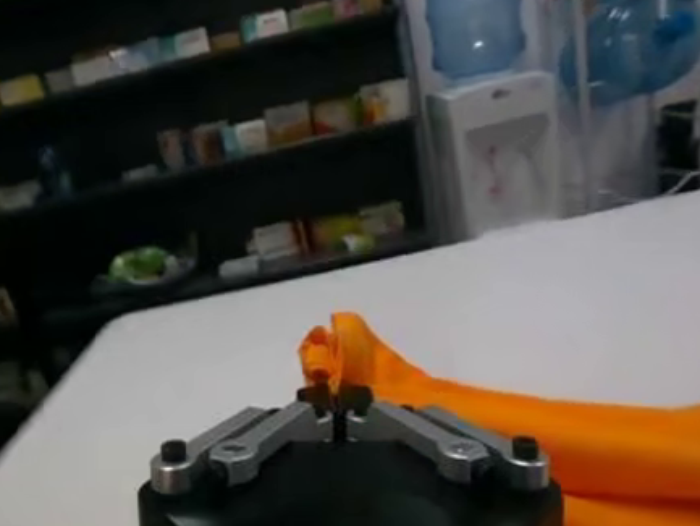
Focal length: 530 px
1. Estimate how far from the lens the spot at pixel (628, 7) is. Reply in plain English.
In this image, the depth of the spot at pixel (628, 7) is roughly 1.52 m.
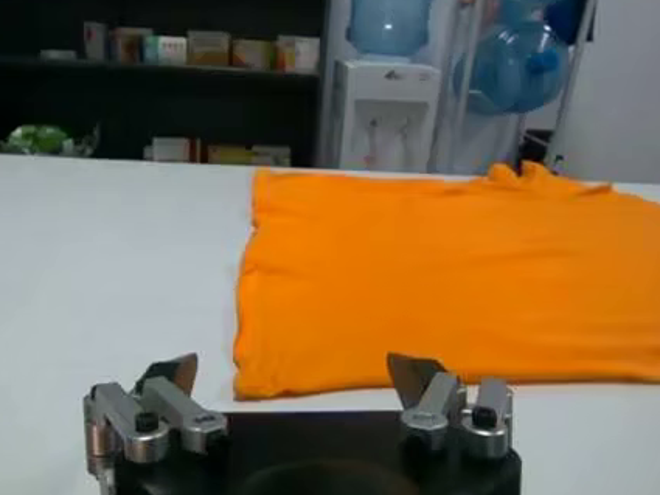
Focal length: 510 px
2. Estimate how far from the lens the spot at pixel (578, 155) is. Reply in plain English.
In this image, the depth of the spot at pixel (578, 155) is roughly 2.18 m.
